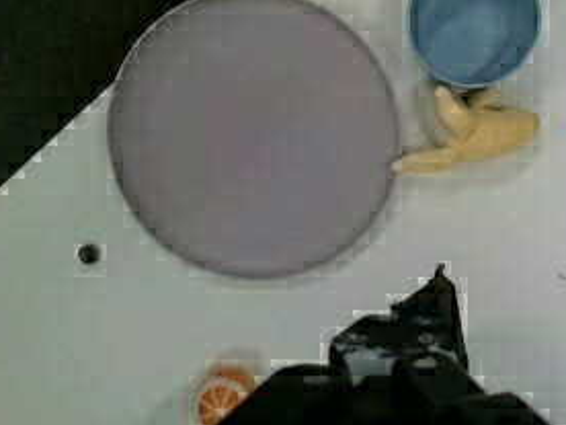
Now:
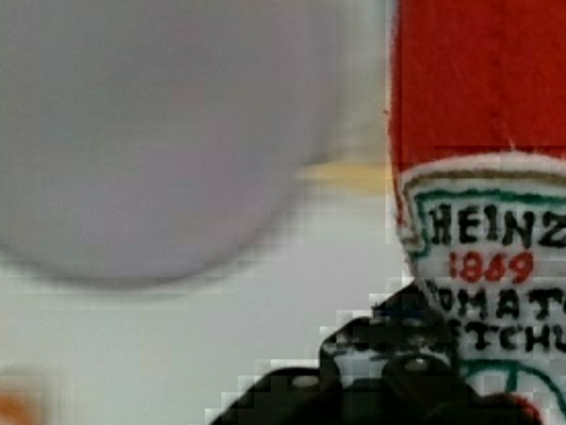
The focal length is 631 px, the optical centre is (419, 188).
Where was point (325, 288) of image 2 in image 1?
[314, 303]
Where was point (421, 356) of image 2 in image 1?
on the gripper
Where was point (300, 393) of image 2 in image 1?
on the gripper
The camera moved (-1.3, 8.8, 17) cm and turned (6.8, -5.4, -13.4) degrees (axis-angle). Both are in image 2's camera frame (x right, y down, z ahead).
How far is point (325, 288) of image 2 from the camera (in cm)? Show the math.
Match in image 1: (314, 303)
Lens distortion: small
With the camera's turn undone = (314, 303) rotated by (-6.8, 5.4, 13.4) degrees = (339, 358)
Parallax in y = 358 − 288 = 70 px
Pixels from centre = 358 − 188 = 170 px
Depth = (focal length × move down − pixels from centre × move ahead) ÷ parallax = (631 × 8.8 − 170 × 17) ÷ 70 = (5552.8 − 2890) ÷ 70 = 2662.8 ÷ 70 = 38.0 cm
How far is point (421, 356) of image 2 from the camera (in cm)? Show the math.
Match in image 1: it moves with the camera, so can't triangulate
Depth by eye ≈ 11.1 cm
